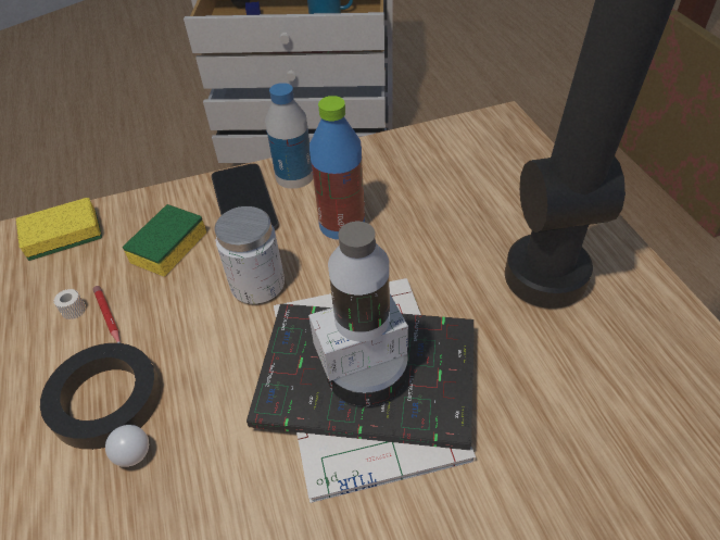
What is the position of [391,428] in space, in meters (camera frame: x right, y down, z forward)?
(0.031, 0.155, 0.587)

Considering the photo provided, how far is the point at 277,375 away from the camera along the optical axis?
0.634m

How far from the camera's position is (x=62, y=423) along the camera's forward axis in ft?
1.992

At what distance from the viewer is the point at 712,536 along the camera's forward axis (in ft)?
1.730

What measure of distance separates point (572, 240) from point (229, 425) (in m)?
0.414

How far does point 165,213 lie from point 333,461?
0.413 metres

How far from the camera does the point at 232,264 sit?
0.679 meters

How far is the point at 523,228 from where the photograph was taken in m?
0.802

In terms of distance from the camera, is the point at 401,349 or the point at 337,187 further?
the point at 337,187

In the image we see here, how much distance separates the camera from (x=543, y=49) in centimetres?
251.1

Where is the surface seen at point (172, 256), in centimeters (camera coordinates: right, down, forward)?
(-23.7, -1.6, 76.8)

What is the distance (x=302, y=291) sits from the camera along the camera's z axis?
743 mm

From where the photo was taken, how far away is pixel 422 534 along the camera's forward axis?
0.540 meters

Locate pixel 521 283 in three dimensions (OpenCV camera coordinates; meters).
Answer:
(0.188, 0.015, 0.699)

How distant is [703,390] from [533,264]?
220 mm

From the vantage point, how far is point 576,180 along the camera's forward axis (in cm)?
59.0

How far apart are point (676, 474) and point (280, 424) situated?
15.14 inches

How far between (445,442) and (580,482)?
133 millimetres

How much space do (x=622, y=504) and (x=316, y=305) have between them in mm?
380
